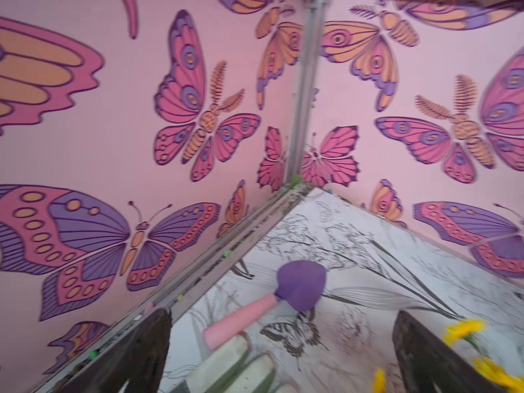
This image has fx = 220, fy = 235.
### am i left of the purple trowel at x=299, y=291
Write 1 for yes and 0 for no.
1

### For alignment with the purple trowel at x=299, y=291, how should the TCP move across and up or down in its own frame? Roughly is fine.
3 cm right; 20 cm down

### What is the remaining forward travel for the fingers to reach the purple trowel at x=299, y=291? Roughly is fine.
19 cm

